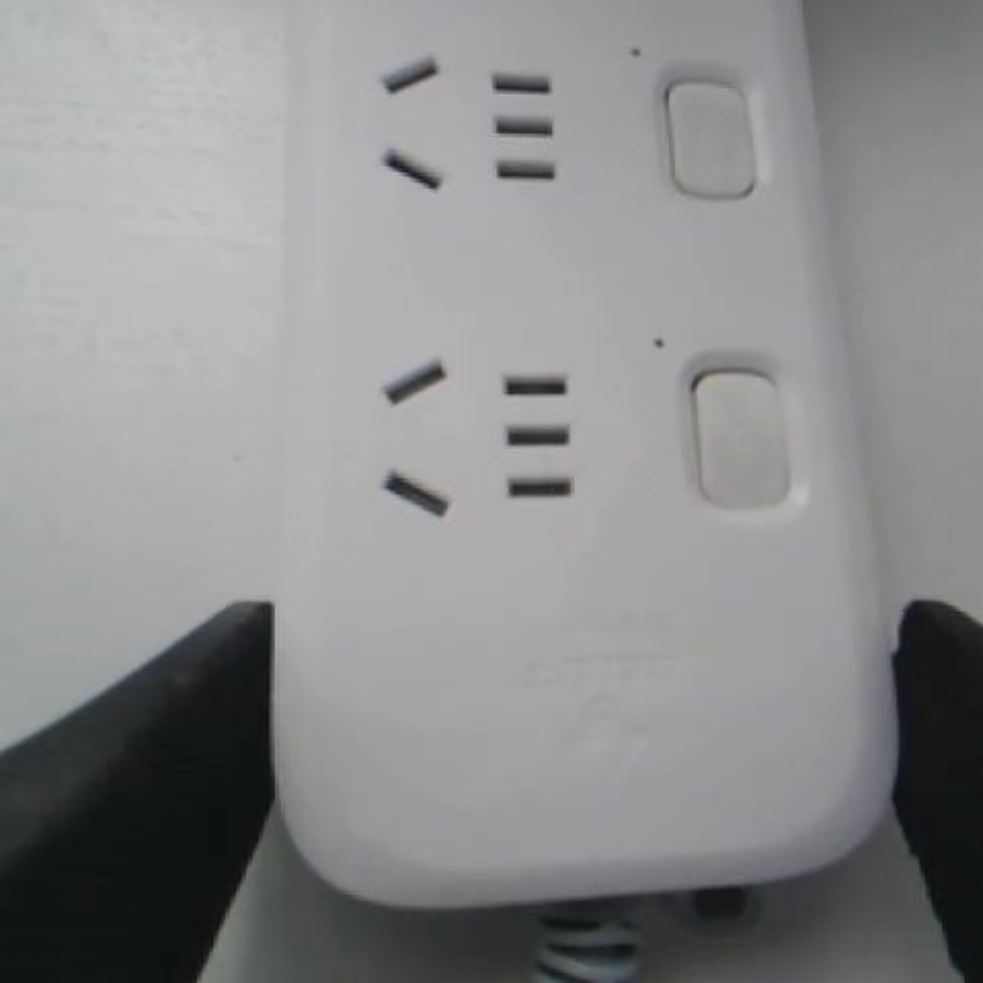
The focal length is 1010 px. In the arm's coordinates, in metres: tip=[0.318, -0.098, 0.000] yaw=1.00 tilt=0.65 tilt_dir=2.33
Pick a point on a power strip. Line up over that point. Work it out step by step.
Power strip: at (583, 645)
Going straight down, the gripper lands at: (597, 716)
Gap right in the image ≈ -0.003 m
Gap up in the image ≈ 0.008 m
Image right, in the arm's axes = (cos(yaw), sin(yaw)) = (cos(1.00), sin(1.00)) = (0.540, 0.841)
Image up, in the arm's axes = (-sin(yaw), cos(yaw)) = (-0.841, 0.540)
Move = gap right × image right + gap up × image up = -0.003 × (0.540, 0.841) + 0.008 × (-0.841, 0.540) = (-0.008, 0.002) m
New position = tip + move = (0.318, -0.098) + (-0.008, 0.002) = (0.310, -0.096) m
Distance to move = √((-0.008)² + 0.002²) = 0.008 m
Lined up already (within 0.02 m)? 0.008 < 0.02, so yes
